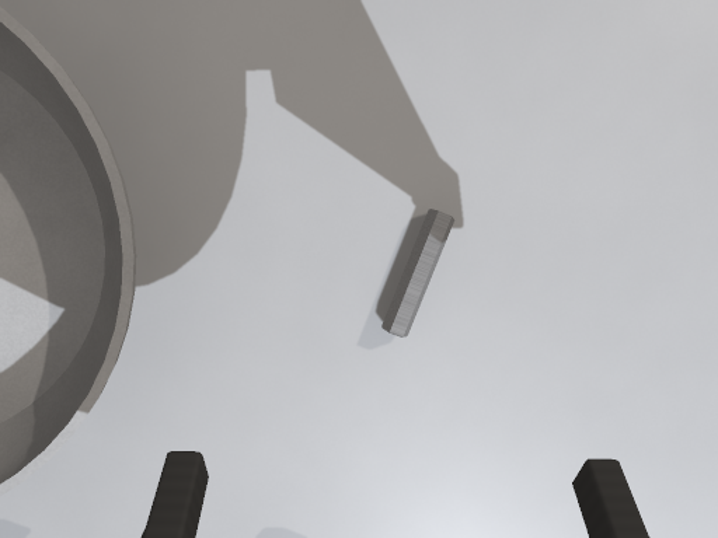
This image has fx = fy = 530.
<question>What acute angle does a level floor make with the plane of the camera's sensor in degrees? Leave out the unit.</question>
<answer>8</answer>
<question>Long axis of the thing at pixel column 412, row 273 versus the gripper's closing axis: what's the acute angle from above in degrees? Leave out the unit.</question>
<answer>70</answer>
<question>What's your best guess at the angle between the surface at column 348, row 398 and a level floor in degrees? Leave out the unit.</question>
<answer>0</answer>
